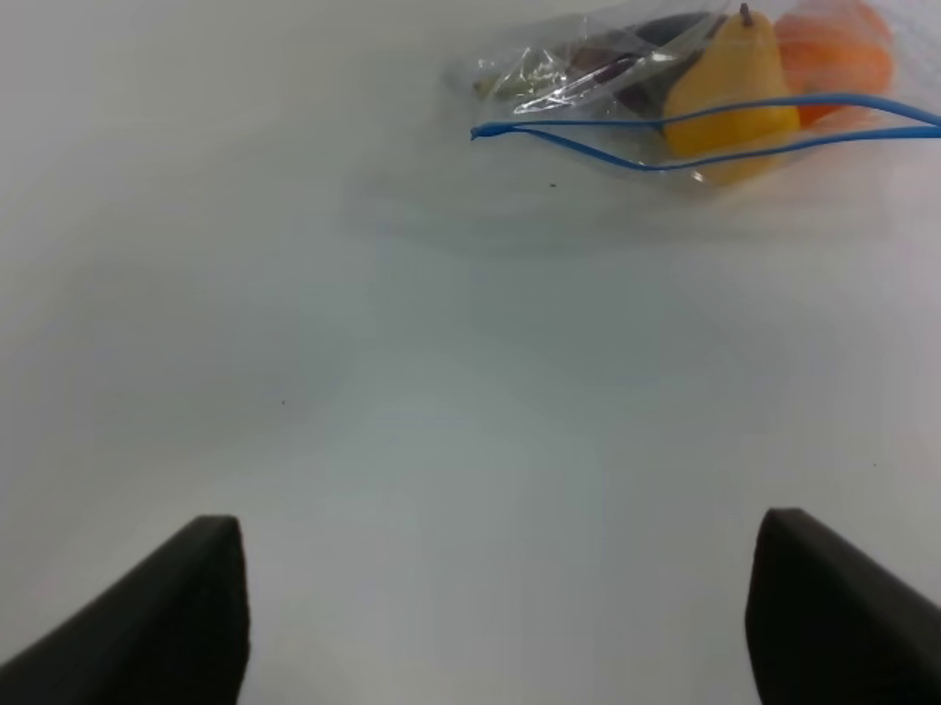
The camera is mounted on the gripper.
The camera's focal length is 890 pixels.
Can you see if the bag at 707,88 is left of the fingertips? no
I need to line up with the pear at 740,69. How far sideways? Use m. Looks like 0.134 metres right.
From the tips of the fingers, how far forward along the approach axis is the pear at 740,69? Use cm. Looks like 38.3 centimetres.
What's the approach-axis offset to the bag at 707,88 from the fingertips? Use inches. Roughly 15.2 inches ahead of the tips.
